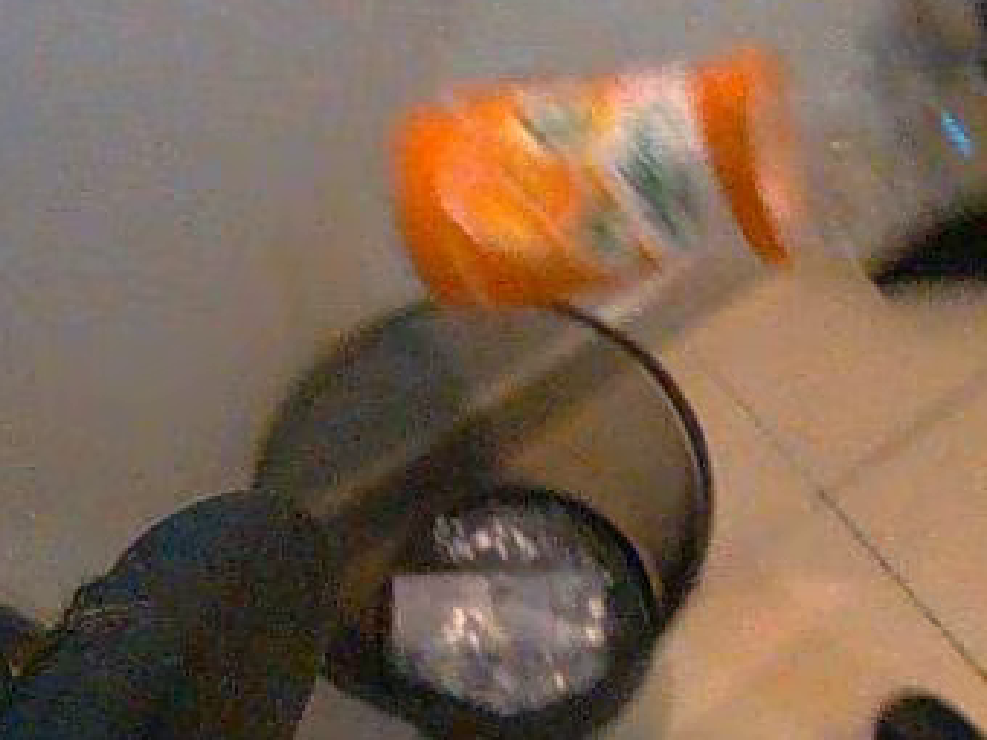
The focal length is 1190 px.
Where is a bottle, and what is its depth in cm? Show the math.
Position in the image: (544, 190)
Edges: (397, 212), (796, 152)
Size in pixels = √((796 - 397)² + (212 - 152)²) = 403 px
Real size ≈ 9.9 cm
Depth = focal length × real size / size in pixels = 1190 × 9.9 / 403 = 29.2 cm
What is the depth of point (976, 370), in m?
0.958
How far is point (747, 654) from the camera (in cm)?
88.0
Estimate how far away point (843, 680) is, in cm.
88.1
